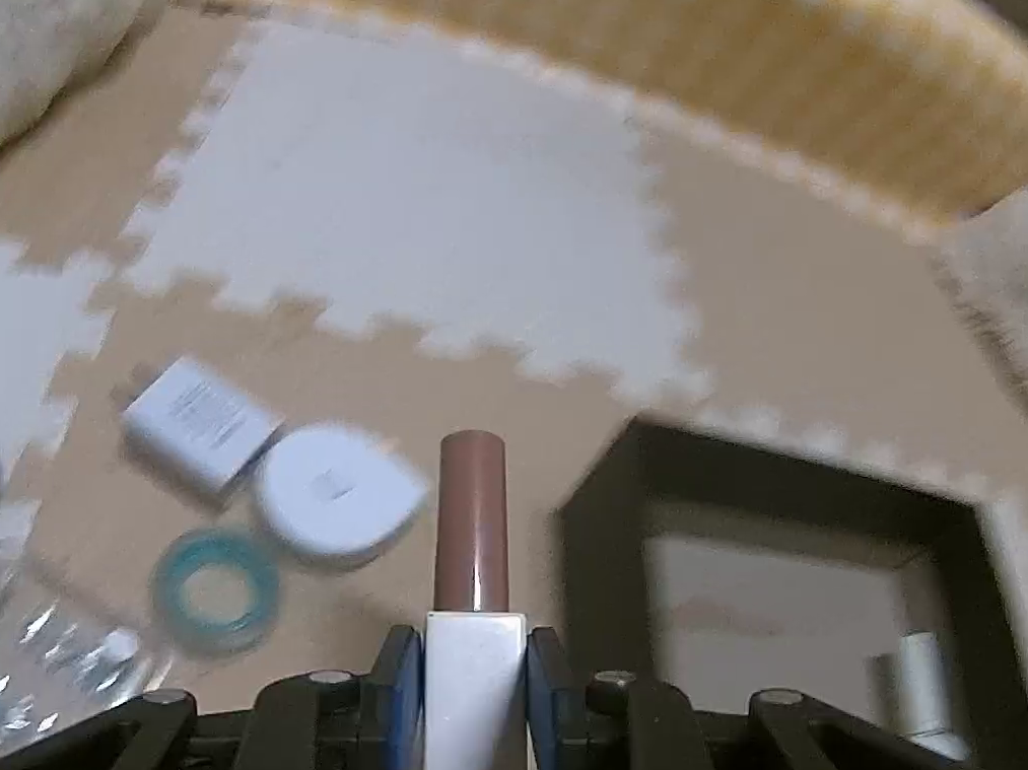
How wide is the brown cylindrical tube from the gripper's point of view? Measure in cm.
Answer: Around 1.4 cm.
